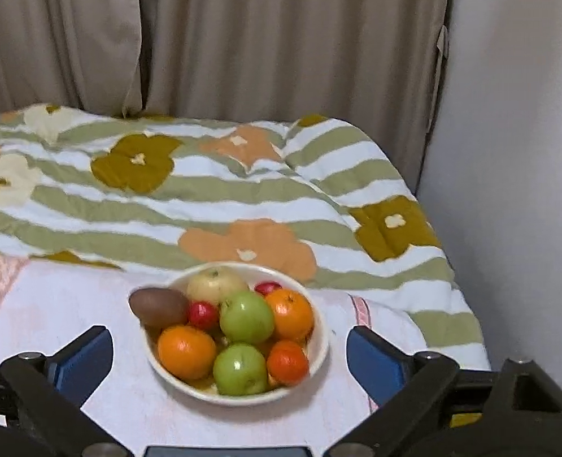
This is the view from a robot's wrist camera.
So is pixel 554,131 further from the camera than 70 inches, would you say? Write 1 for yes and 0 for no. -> 0
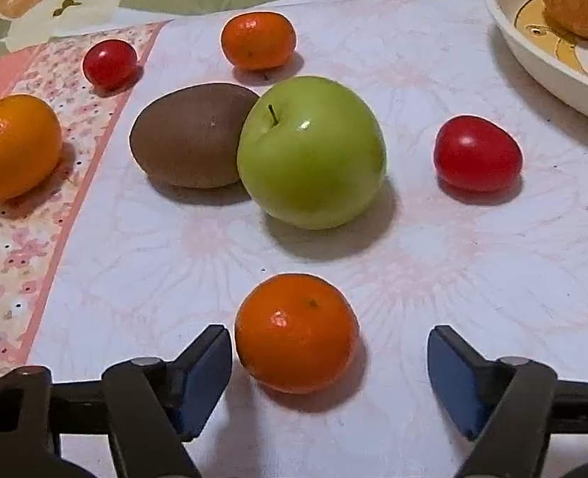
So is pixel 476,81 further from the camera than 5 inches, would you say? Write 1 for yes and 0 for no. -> 1
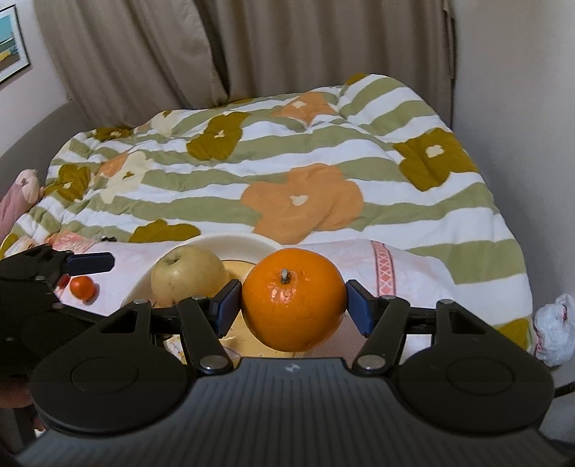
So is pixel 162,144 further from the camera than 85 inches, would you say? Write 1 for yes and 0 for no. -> 0
